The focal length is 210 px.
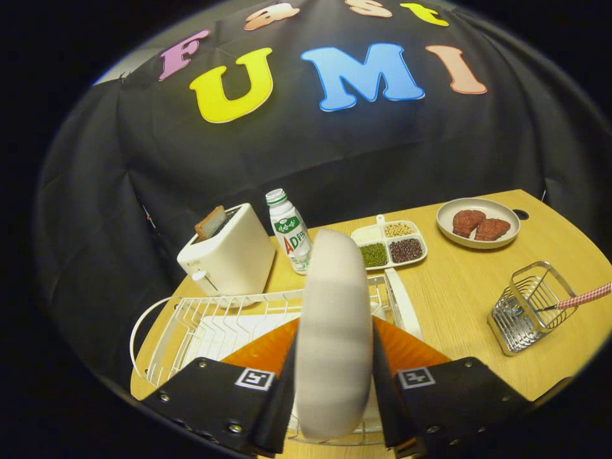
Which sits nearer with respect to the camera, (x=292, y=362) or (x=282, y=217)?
(x=292, y=362)

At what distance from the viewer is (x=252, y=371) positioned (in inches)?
2.65

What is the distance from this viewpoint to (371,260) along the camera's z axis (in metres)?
0.368

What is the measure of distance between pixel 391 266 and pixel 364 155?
0.415 meters

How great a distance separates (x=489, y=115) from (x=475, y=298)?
74.5cm

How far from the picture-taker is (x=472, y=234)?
318mm

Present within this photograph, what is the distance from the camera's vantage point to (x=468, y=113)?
43.8 centimetres

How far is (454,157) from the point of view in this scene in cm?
52.9

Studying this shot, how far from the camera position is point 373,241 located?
0.416 metres

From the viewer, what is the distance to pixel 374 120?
527 mm

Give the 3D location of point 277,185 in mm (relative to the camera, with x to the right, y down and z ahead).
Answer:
(-93, -161, 650)

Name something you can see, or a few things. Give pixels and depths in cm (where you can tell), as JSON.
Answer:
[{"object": "plate", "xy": [335, 331], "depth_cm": 8.7}, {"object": "white dish rack", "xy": [206, 324], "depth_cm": 33.7}, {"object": "wire basket", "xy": [525, 310]}, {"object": "spoon", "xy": [583, 297]}, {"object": "wooden table", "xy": [474, 286], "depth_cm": 23.2}]

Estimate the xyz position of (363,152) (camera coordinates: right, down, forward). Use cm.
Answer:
(16.4, -27.0, 57.7)

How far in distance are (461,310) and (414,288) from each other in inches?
3.44

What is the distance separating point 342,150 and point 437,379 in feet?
2.090

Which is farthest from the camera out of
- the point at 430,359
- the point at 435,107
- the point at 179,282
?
the point at 179,282

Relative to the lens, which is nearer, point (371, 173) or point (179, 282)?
point (371, 173)

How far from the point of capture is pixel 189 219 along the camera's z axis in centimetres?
74.1
